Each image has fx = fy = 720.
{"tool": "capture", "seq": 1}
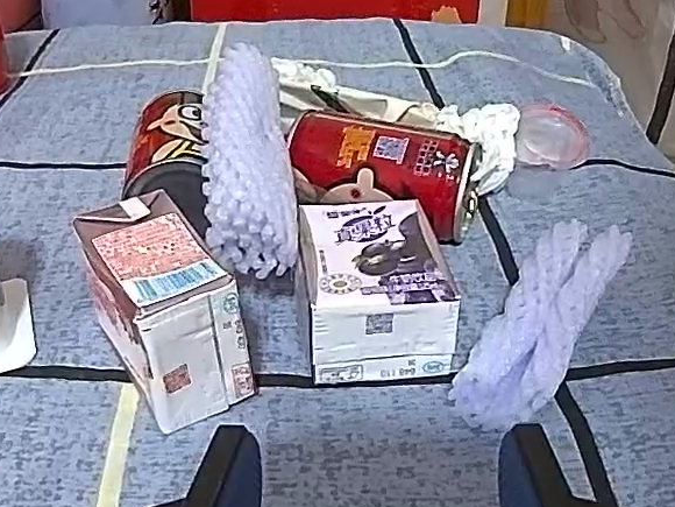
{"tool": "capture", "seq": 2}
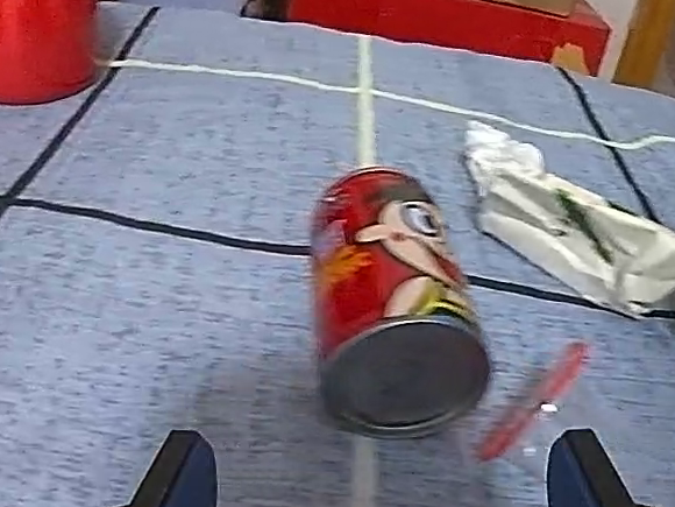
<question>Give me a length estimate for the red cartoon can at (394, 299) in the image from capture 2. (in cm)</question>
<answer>9.4 centimetres.</answer>
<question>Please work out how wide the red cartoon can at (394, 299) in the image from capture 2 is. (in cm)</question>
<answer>4.8 centimetres.</answer>
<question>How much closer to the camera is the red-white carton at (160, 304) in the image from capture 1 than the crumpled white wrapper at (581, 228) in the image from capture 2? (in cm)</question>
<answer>8.3 centimetres.</answer>
